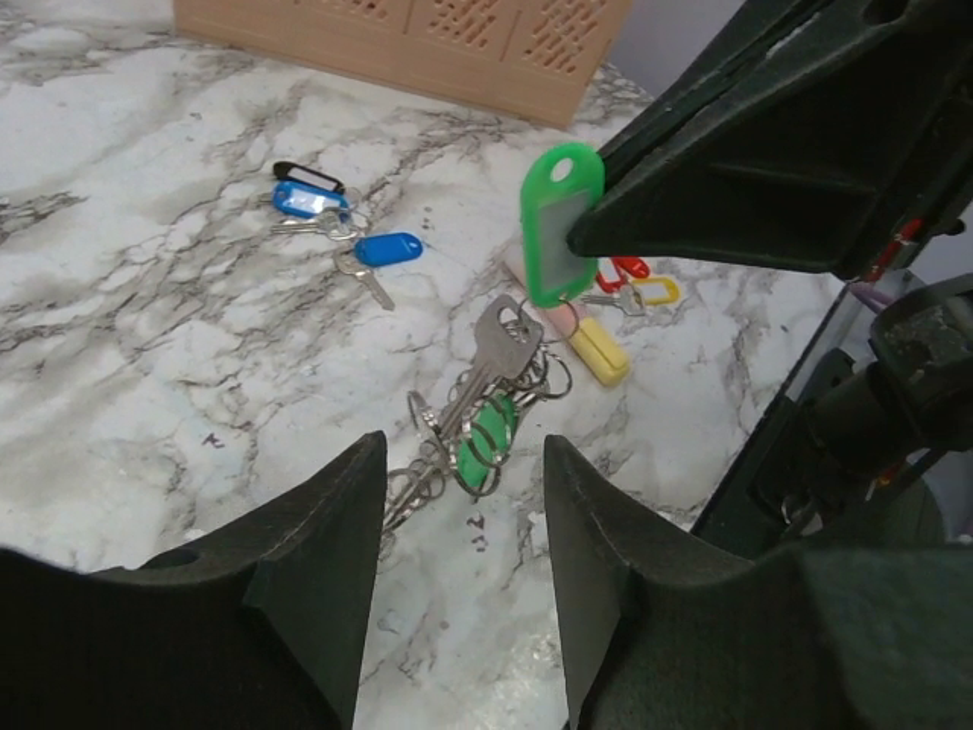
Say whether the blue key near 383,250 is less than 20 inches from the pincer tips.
Yes.
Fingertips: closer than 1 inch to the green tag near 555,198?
No.
